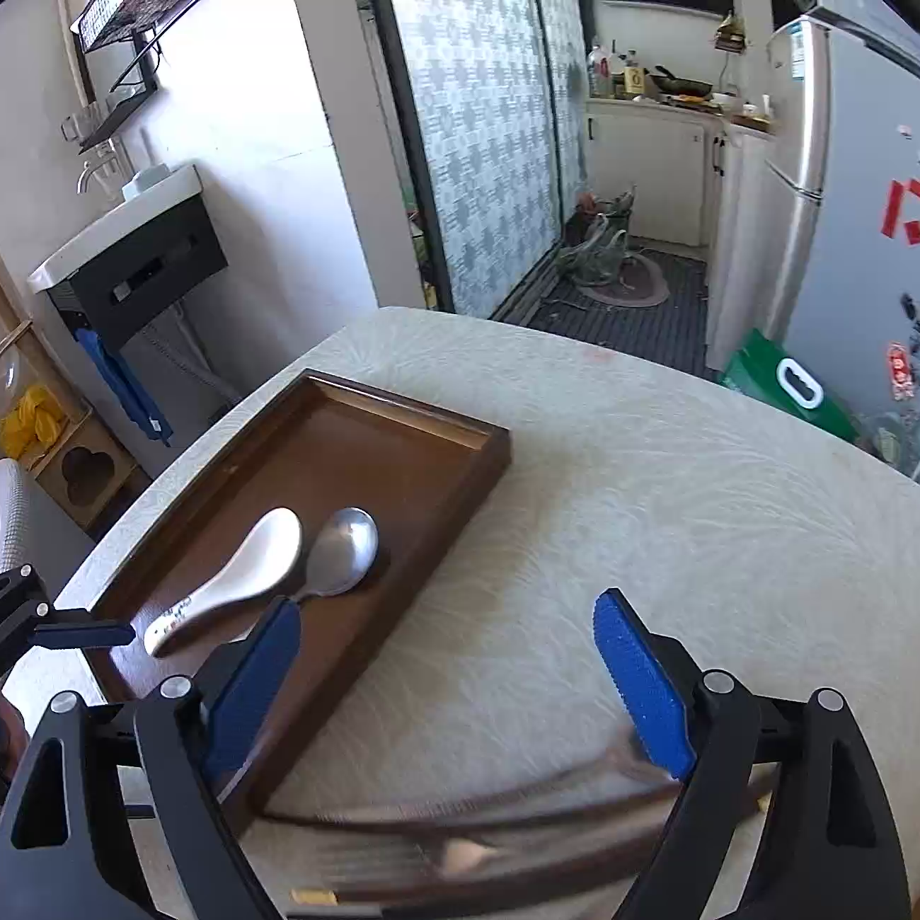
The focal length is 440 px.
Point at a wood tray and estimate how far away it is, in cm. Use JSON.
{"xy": [331, 442], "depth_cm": 29.7}
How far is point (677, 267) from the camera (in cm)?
154.5
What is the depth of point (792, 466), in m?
0.23
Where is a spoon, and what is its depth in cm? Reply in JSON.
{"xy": [342, 554], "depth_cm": 21.9}
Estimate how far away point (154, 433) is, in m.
0.90
